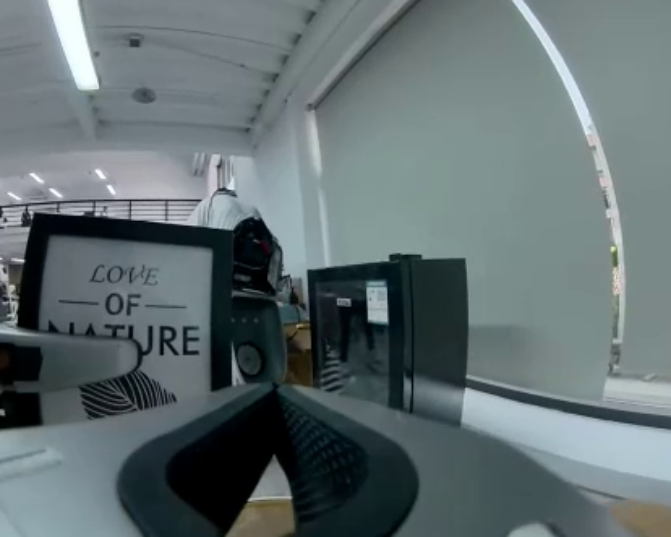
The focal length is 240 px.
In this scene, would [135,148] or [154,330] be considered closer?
[154,330]

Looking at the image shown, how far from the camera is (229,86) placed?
1916mm

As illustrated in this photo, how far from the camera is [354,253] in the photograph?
1.813m

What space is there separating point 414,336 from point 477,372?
2.591 feet

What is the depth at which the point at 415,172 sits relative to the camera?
4.360 feet

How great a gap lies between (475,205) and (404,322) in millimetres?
818

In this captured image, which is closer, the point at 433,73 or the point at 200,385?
the point at 200,385

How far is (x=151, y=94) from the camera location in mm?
1327

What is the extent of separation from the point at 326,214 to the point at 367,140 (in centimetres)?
69.5

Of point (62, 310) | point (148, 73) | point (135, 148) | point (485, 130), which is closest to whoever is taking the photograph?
point (62, 310)

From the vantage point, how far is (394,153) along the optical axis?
1.429 m

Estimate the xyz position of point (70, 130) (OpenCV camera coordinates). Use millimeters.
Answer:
(-2873, -1610, 1501)

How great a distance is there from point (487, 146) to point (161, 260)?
129.2 centimetres

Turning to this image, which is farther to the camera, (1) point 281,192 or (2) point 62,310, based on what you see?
(1) point 281,192

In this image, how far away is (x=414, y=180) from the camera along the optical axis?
1.345 meters

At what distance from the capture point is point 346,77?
65.53 inches

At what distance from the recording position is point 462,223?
1.148 m

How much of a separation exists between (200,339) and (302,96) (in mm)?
2410

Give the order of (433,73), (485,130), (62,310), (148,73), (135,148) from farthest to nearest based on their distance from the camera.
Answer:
(135,148), (148,73), (433,73), (485,130), (62,310)

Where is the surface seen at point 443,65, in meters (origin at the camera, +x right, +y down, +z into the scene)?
(0.619, -1.034, 1.059)

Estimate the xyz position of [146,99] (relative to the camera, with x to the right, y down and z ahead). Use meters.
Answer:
(-1.429, -1.382, 1.332)

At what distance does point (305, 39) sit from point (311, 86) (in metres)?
0.398

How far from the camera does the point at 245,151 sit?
279.7 cm
